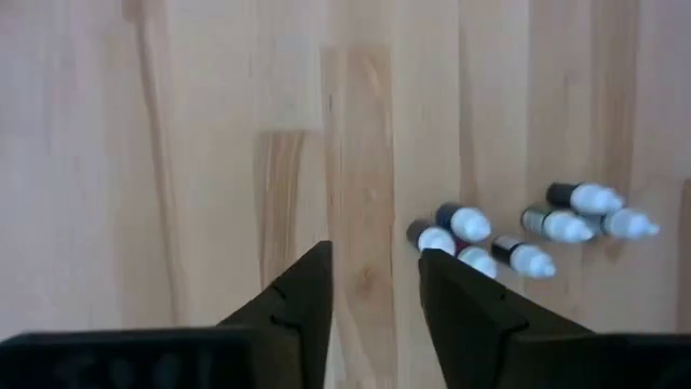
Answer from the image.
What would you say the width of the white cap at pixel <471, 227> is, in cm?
That'd be about 2.1 cm.
